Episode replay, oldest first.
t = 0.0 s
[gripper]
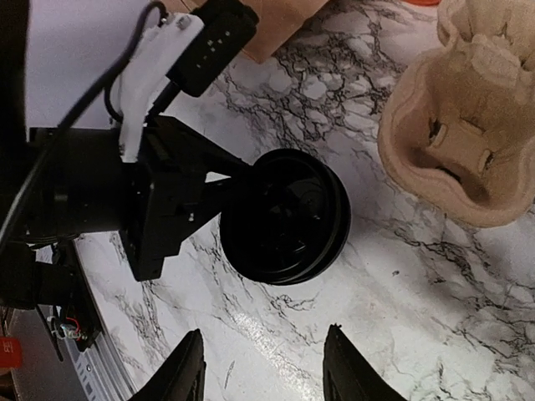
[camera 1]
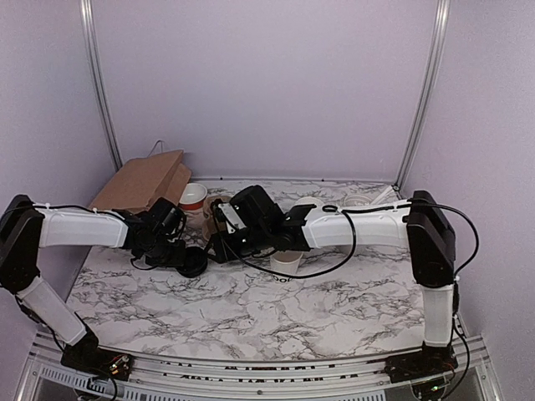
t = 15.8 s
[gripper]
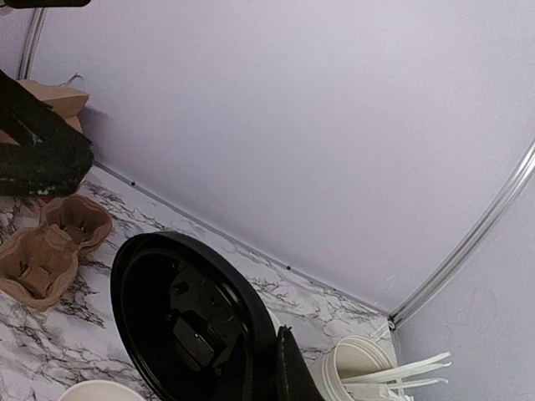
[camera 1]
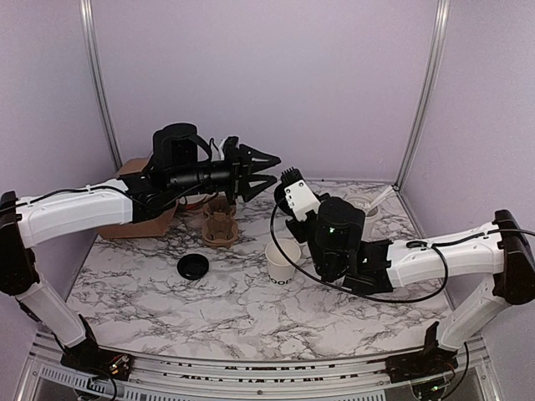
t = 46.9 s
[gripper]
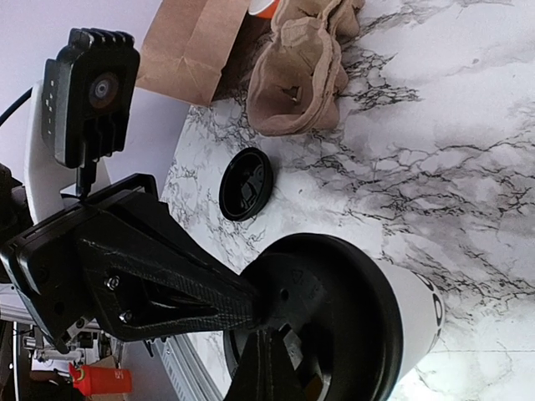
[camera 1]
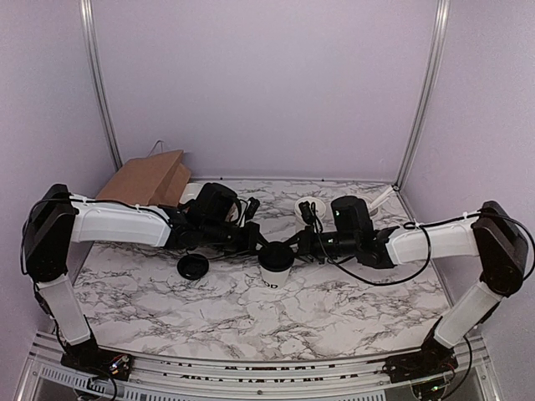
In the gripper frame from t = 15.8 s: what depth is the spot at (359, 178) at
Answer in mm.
About 561 mm
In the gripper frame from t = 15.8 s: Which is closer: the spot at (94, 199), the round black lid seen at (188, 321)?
The round black lid seen at (188, 321)
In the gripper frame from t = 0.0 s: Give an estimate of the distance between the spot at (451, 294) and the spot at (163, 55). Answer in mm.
About 217 mm
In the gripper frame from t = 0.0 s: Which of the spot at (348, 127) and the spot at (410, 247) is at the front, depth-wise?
The spot at (410, 247)
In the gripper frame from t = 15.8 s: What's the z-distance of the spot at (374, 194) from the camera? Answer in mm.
About 569 mm
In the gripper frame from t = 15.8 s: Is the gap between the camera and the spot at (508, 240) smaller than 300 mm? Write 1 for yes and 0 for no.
0
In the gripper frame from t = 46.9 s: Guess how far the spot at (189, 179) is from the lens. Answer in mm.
About 538 mm
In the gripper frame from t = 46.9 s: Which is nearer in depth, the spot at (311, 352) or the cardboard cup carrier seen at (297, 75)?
The spot at (311, 352)
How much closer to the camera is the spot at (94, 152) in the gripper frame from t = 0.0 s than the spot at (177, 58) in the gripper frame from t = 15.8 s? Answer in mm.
394 mm
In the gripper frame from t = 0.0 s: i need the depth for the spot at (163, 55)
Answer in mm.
About 109 mm
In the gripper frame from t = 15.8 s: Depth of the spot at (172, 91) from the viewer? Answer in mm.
About 541 mm
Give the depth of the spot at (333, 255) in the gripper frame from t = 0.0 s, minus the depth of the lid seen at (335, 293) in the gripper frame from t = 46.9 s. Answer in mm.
82 mm
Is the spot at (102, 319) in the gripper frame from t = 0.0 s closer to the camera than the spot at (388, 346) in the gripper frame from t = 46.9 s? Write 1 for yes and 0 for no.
0
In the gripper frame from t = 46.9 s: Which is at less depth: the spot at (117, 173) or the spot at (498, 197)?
The spot at (498, 197)
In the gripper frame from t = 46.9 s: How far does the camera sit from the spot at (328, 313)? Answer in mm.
About 82 mm
